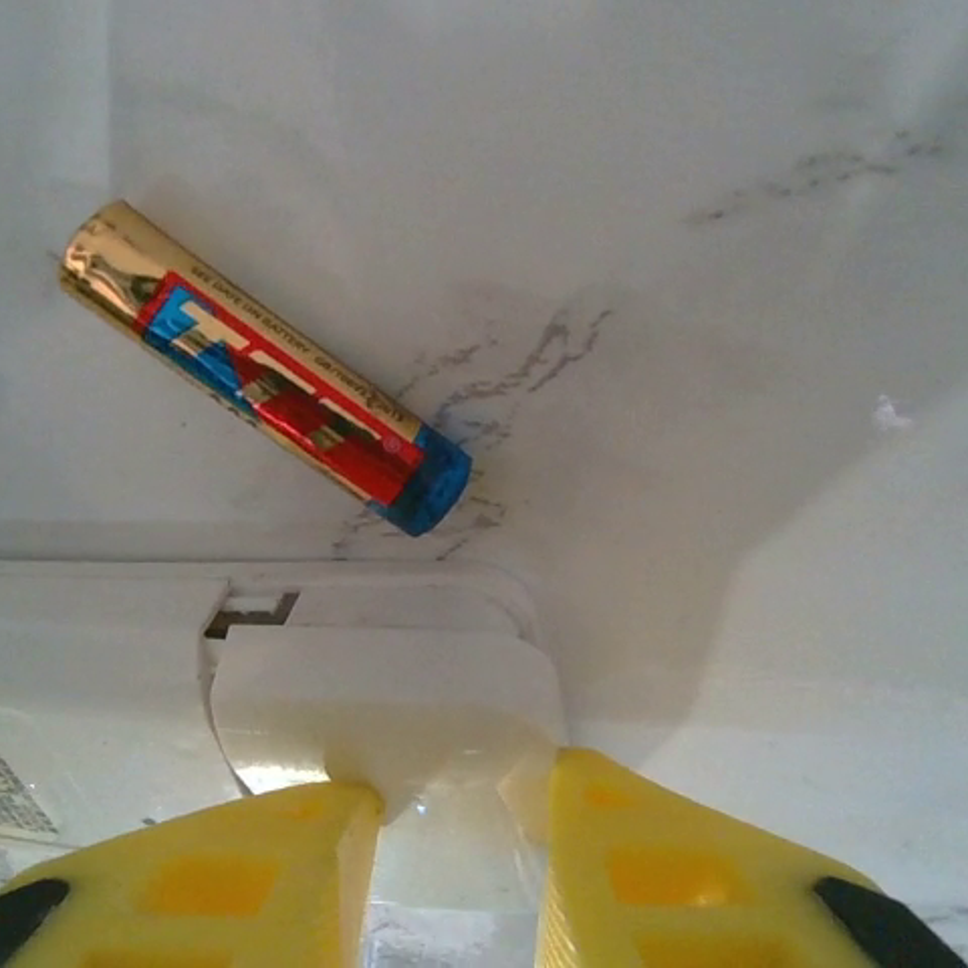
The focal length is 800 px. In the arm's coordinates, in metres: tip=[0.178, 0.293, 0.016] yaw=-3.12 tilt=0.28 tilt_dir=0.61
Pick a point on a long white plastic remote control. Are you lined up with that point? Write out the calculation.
Long white plastic remote control: pixel (33, 646)
Where the gripper would land: (440, 796)
Error right in the picture ≈ -0.051 m
Error up in the picture ≈ 0.014 m
Picture right, in the arm's axes = (cos(yaw), sin(yaw)) = (cos(-3.12), sin(-3.12)) = (-1.000, -0.022)
Picture up, in the arm's axes = (-sin(yaw), cos(yaw)) = (0.022, -1.000)
Move = error right · picture right + error up · picture up = -0.051 · (-1.000, -0.022) + 0.014 · (0.022, -1.000) = (0.051, -0.013) m
New position = tip + move = (0.178, 0.293) + (0.051, -0.013) = (0.229, 0.280) m
Distance to move = √(0.051² + (-0.013)²) = 0.053 m
Lined up (within 0.02 m)? 0.053 ≥ 0.02, so no
